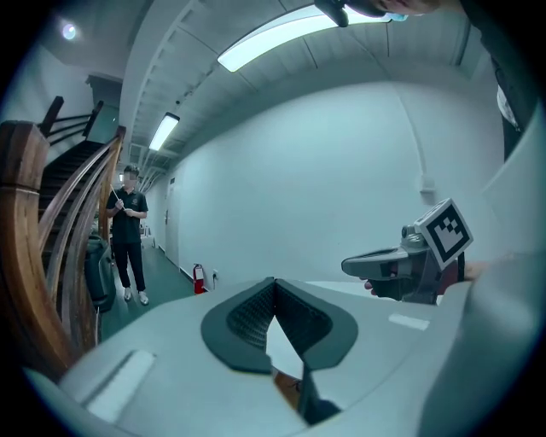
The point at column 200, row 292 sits 1.481 m from the camera.
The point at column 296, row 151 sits 0.935 m from the camera.
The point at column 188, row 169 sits 2.050 m from the camera.
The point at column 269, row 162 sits 1.066 m from the camera.
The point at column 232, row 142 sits 1.374 m from the camera.
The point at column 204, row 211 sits 1.592 m from the camera.
